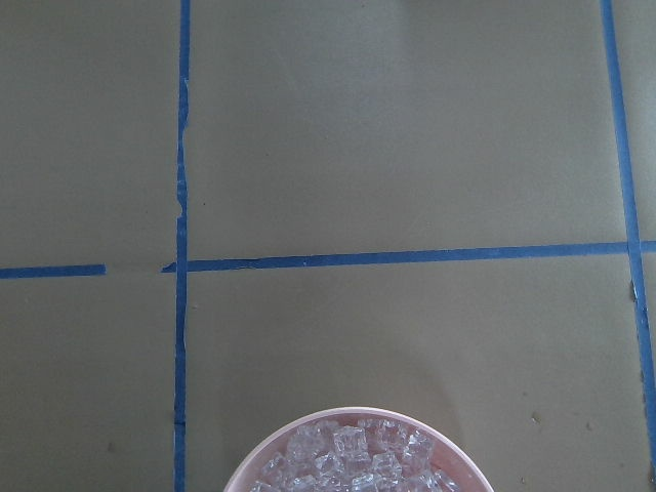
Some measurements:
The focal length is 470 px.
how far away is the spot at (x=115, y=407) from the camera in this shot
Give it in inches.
16.7 inches
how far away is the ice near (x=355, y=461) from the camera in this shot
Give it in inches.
14.4 inches
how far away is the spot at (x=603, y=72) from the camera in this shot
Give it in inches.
17.2 inches
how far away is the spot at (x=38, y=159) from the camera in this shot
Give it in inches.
18.0 inches
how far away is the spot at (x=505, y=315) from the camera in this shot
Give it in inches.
16.3 inches
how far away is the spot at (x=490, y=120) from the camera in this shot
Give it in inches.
17.2 inches
